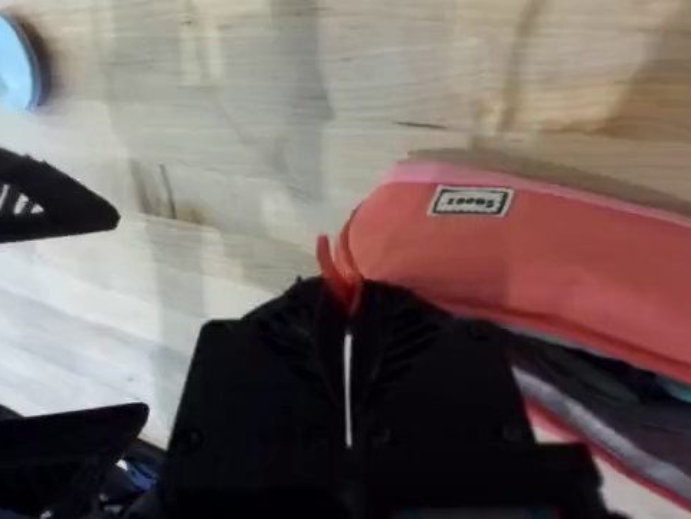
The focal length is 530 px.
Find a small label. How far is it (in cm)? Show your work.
Location: (458, 199)
Edges: (433, 199), (510, 202)
Size in pixels = √((510 - 433)² + (202 - 199)²) = 77 px
True size ≈ 3.6 cm
Depth = focal length × true size / size in pixels = 530 × 3.6 / 77 = 24.8 cm
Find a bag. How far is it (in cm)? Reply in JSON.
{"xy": [649, 294], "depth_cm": 20.2}
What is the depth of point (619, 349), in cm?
20.4
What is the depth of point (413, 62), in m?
0.28
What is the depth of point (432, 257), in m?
0.23
